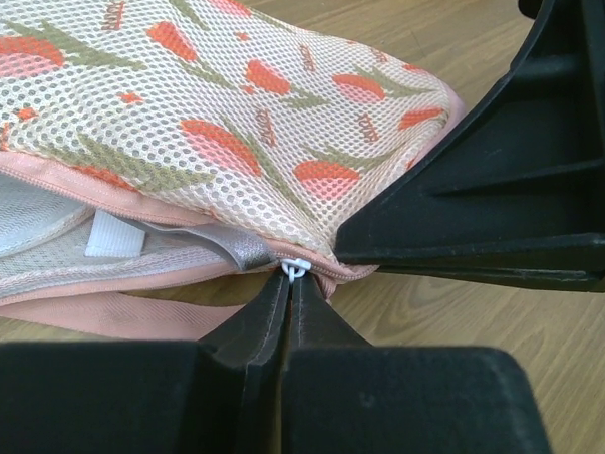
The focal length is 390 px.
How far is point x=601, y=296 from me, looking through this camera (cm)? 28.9cm
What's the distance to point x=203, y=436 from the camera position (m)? 0.041m
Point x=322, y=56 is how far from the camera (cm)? 19.6cm
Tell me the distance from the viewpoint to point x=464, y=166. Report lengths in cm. 12.5cm
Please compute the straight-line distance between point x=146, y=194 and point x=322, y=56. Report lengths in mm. 117mm
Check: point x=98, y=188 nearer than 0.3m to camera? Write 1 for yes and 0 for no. 1
